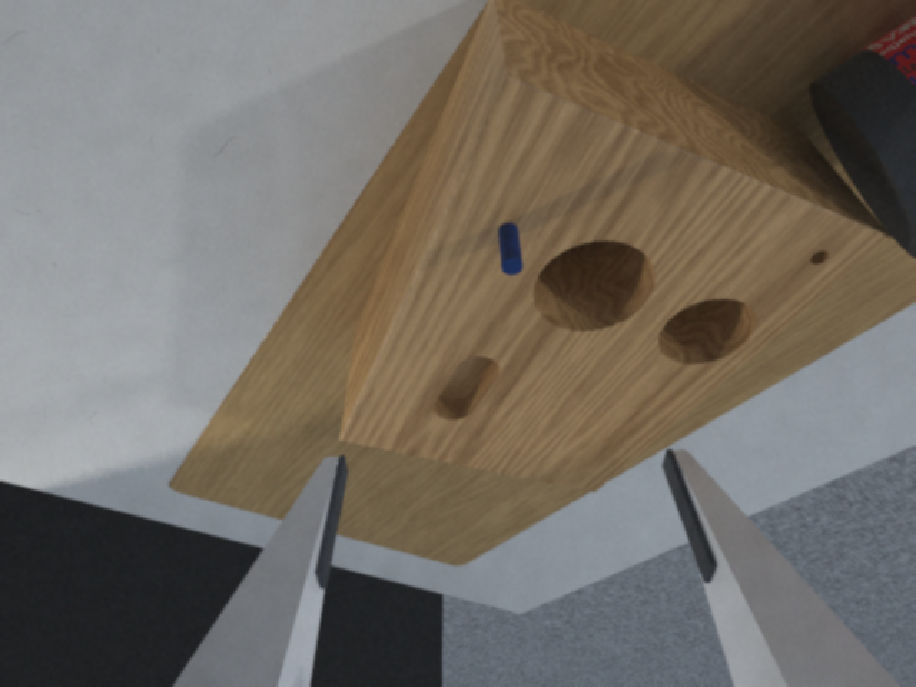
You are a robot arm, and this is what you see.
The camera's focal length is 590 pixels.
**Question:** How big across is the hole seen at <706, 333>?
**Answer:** About 1.3 inches

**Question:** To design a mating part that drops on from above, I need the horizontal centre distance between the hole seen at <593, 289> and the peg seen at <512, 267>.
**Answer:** About 1.4 inches

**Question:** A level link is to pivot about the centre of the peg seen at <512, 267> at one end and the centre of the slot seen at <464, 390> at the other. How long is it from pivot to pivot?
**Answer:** About 2.9 inches

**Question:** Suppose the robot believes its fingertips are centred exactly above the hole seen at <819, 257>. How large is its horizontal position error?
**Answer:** About 4.0 inches

